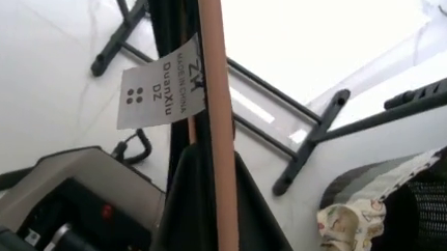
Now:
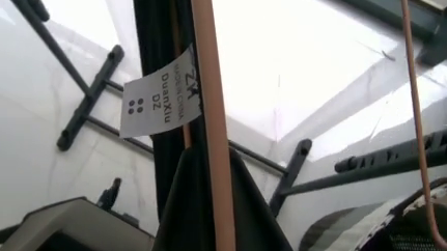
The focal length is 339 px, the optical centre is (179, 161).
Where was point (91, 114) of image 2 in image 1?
[128, 41]
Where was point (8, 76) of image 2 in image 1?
out of view
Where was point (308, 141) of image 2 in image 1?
[346, 91]
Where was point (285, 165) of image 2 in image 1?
[320, 114]
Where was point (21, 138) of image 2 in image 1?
[54, 59]
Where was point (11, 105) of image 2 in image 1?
[47, 24]
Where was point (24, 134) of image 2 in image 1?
[57, 55]
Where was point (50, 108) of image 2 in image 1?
[86, 31]
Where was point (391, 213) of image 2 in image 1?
[436, 155]
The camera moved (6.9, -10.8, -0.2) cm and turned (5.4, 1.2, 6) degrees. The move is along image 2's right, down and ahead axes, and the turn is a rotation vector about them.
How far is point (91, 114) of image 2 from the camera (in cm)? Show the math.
Same point in image 1: (128, 41)
Lens distortion: small
Without the rotation = (128, 41) rotated by (-5.4, -1.2, -6) degrees = (112, 82)
Parallax in y = 82 - 114 = -32 px
Pixels from centre = 82 - 161 = -79 px
Depth = (focal length * move down - pixels from centre * move ahead) / parallax = (339 * (-10.8) - (-79) * (-0.2)) / (-32) = (-3661.2 - 15.8) / (-32) = -3677 / (-32) = 114.9 cm
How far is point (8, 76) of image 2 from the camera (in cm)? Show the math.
Same point in image 1: out of view, so can't triangulate
Depth by eye ≈ 116.3 cm
